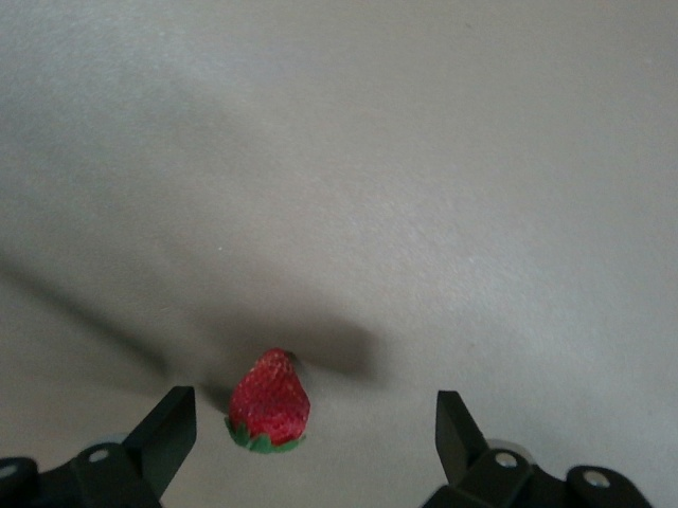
Prompt: How does the arm need to move the fingertips, in the gripper frame, to reach the strawberry? Reply in plain English.
Response: The strawberry is 0.016 metres to the left, 0.010 metres up and 0.016 metres back.

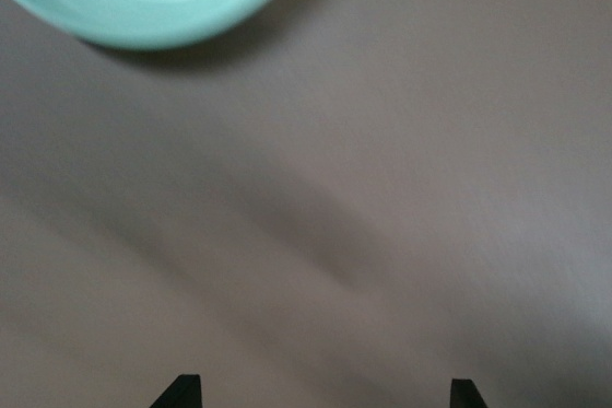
Prompt: How does the arm need to move the fingertips, in the gripper frame, to reach the plate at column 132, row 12? Reply in plain English.
Response: The plate is 0.102 metres to the left, 0.174 metres up and 0.065 metres forward.

